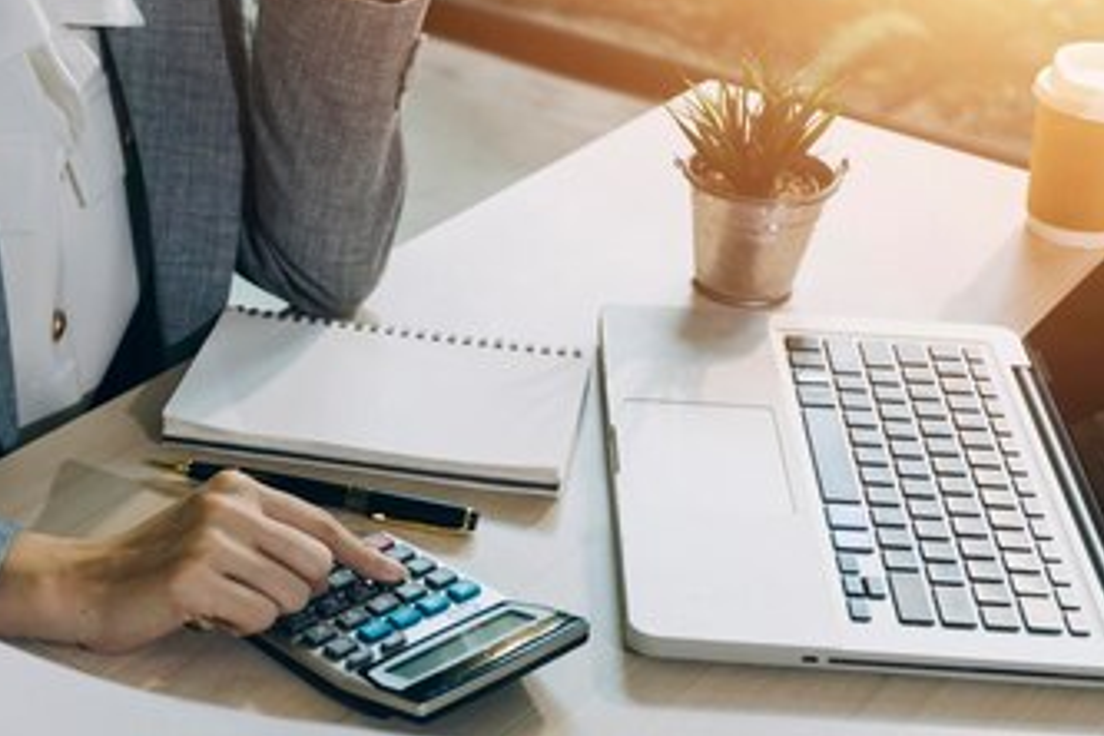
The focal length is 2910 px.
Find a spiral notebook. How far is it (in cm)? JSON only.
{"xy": [382, 399], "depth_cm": 144.3}
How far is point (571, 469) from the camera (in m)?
1.426
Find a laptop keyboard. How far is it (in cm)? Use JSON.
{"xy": [929, 489], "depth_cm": 136.5}
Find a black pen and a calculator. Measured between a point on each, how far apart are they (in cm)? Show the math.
Black pen: pixel (346, 498), depth ≈ 138.3 cm
Calculator: pixel (416, 634), depth ≈ 127.6 cm
Offset in the image plane ≈ 6.9 cm
Depth offset = 138.3 - 127.6 = 10.7 cm
Distance = sqrt(offset in the image plane^2 + depth offset^2) = sqrt(6.9^2 + 10.7^2) = 12.7 cm
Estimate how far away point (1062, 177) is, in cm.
164.0
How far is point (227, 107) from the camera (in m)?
1.605
